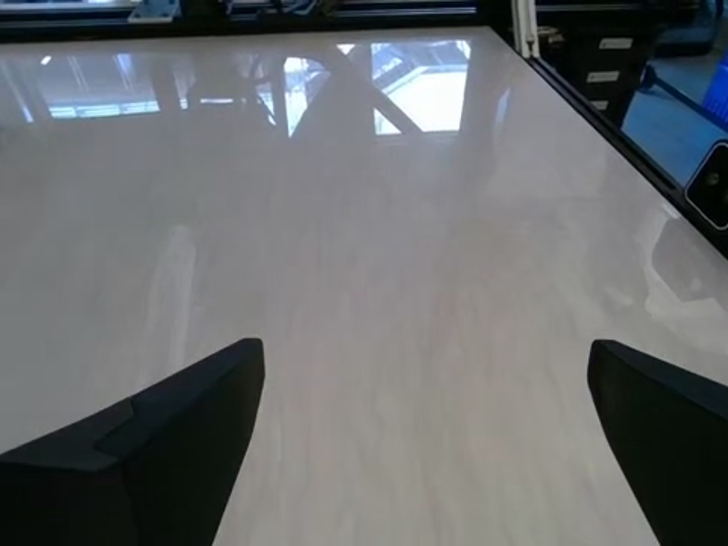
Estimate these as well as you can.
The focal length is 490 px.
Query: From the camera, how far is the point at (258, 246)?
A. 30.5 centimeters B. 53.1 centimeters C. 92.5 centimeters
Result: A.
Query: From the camera, how far is the point at (210, 103)?
A. 44.7 centimeters B. 84.8 centimeters
Result: A.
Query: From the camera, how far is the point at (725, 483)?
A. 3.3 centimeters B. 6.7 centimeters
Result: B.
Query: From the camera, how far is the point at (548, 443)?
A. 21.2 centimeters B. 35.1 centimeters
Result: A.
Query: From the camera, how far is the point at (272, 355)?
A. 10.1 centimeters B. 24.4 centimeters C. 6.5 centimeters D. 15.7 centimeters
Result: B.
Query: From the camera, how far is the point at (329, 243)?
A. 72.0 centimeters B. 47.0 centimeters C. 30.7 centimeters D. 110.4 centimeters
Result: C.
Query: depth of the point at (621, 117)
A. 148.9 centimeters B. 72.0 centimeters
Result: B.
Query: How far is the point at (725, 483) away from the point at (329, 243)?
A. 25.5 centimeters B. 16.0 centimeters
Result: A.
